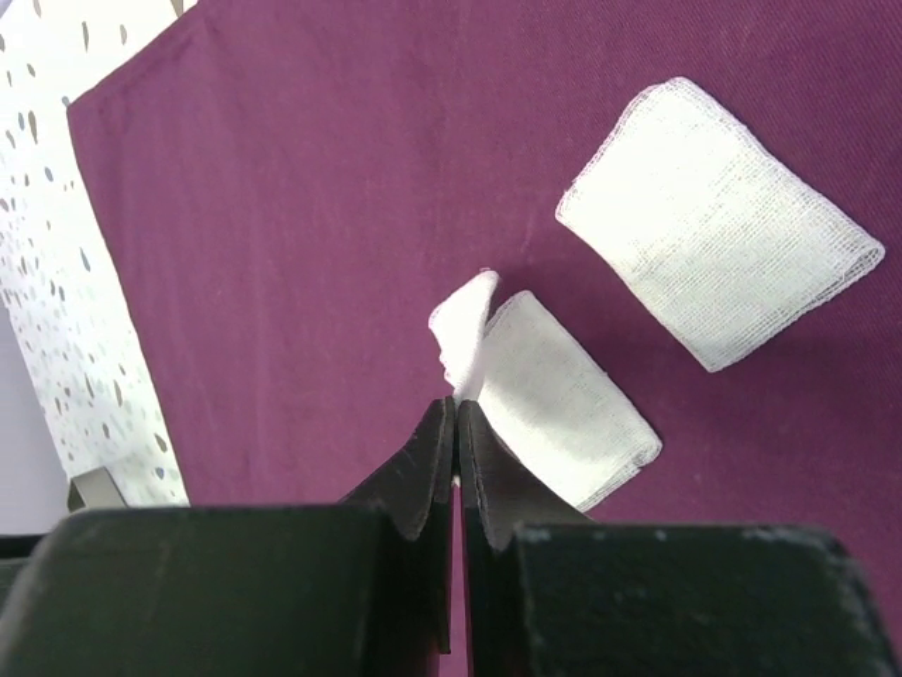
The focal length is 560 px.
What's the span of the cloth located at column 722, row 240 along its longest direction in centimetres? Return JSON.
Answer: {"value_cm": 6.8}
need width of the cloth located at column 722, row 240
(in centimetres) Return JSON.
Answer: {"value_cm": 4.8}
